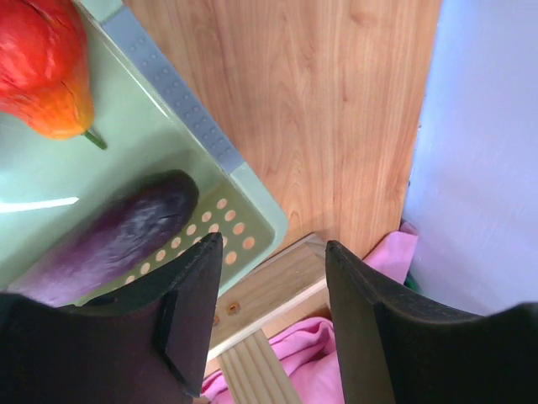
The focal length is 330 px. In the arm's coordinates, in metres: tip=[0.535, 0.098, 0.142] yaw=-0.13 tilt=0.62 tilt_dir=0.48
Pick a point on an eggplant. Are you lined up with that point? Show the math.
Eggplant: at (137, 223)
Spot straight below the gripper: (192, 156)
Error right in the image: about -0.048 m
Error up in the image: about -0.028 m
Image right, in the arm's axes = (cos(yaw), sin(yaw)) = (cos(-0.13), sin(-0.13)) = (0.992, -0.130)
Image up, in the arm's axes = (-sin(yaw), cos(yaw)) = (0.130, 0.992)
Move = error right * image right + error up * image up = -0.048 * (0.992, -0.130) + (-0.028) * (0.130, 0.992) = (-0.051, -0.022) m
New position = tip + move = (0.535, 0.098) + (-0.051, -0.022) = (0.484, 0.076) m
Length of the move = sqrt((-0.051)^2 + (-0.022)^2) = 0.056 m
Lined up (within 0.02 m)? 0.056 >= 0.02, so no
